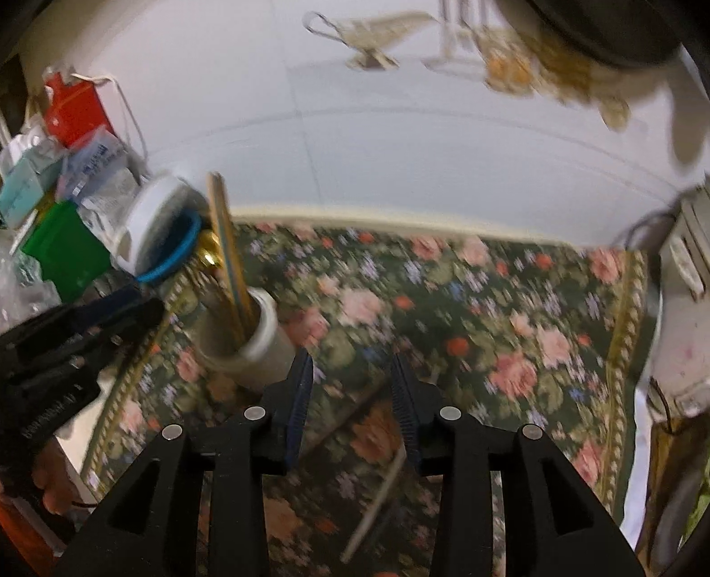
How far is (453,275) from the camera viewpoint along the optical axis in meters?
0.365

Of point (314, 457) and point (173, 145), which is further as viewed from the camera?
point (173, 145)

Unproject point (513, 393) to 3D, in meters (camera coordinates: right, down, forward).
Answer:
(0.177, 0.115, 0.257)

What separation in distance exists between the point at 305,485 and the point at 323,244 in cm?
33.9

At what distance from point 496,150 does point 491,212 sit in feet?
0.304

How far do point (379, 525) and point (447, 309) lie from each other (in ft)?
0.864

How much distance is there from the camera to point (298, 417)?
0.260 ft

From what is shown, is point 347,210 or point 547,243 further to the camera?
point 347,210

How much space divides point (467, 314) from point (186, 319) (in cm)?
40.8

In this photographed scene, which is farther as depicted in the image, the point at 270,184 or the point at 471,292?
the point at 270,184

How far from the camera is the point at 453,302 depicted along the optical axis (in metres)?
0.341

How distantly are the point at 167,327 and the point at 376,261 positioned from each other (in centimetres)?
34.9

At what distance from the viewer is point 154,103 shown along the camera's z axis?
0.288 m

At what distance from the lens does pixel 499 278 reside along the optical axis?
348mm

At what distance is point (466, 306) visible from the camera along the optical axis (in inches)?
13.23

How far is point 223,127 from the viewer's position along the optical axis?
1.067ft

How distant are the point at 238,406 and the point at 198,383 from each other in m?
0.073

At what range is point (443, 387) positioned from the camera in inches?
10.93

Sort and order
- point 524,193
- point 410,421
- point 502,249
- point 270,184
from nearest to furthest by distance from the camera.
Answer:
point 410,421, point 524,193, point 502,249, point 270,184

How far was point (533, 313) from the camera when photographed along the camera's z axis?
12.37 inches

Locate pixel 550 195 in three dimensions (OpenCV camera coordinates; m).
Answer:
(0.253, -0.121, 0.279)

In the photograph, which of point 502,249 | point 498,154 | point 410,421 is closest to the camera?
point 410,421

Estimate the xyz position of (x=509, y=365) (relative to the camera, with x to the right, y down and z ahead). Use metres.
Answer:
(0.180, 0.089, 0.279)
